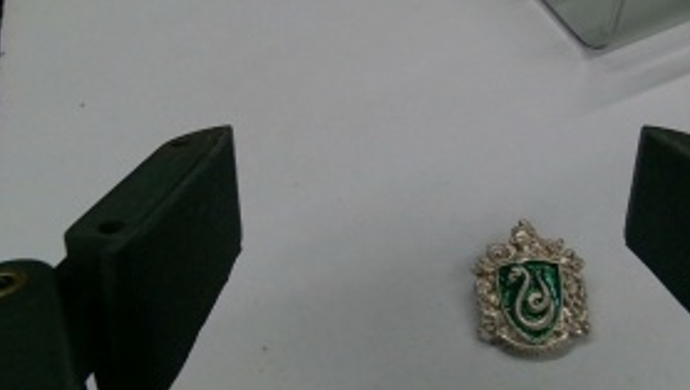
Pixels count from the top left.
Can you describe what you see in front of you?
An ornate silver-coloured badge with a green centre and a snake on it lies on a plain white surface, between the two dark jaws of my gripper. The corner of a greyish, see-through item shows at the top right.
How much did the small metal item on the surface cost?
I can't tell its price.
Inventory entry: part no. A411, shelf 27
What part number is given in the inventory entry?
A411
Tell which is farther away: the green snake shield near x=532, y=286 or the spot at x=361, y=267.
The spot at x=361, y=267 sits farther back.
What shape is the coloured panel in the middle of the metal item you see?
It is shaped like a shield, with a point at the bottom.
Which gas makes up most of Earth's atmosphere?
Nitrogen
